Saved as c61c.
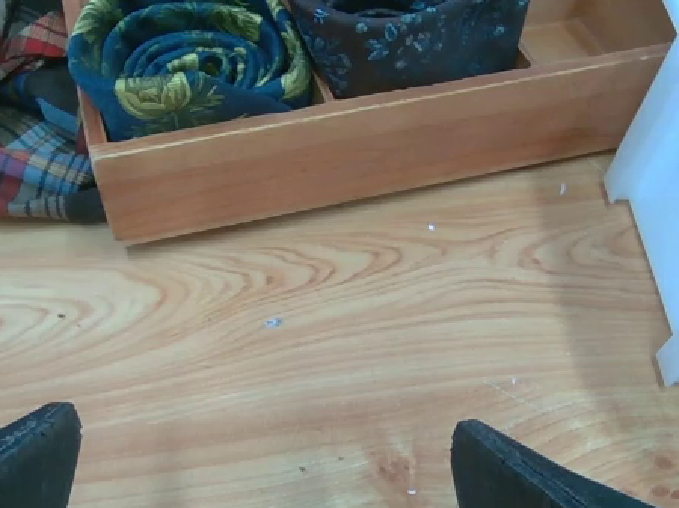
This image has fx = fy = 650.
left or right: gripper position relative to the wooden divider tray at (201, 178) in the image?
right

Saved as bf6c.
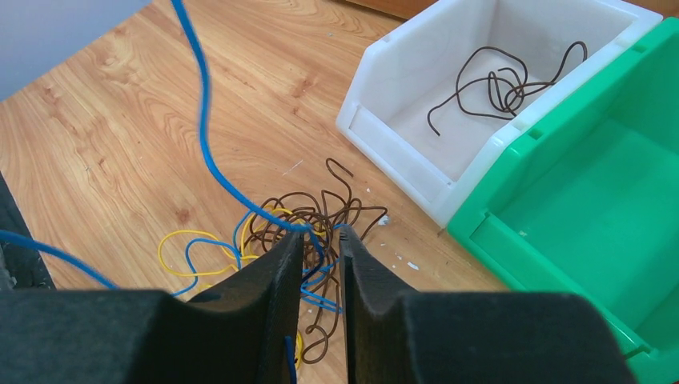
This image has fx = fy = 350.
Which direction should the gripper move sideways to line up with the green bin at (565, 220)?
right

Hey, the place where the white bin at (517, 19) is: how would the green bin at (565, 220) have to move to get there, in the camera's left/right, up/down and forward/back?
1.1 centimeters left, 16.0 centimeters up, 4.0 centimeters forward

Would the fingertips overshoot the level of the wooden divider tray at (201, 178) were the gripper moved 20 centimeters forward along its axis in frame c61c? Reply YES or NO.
YES

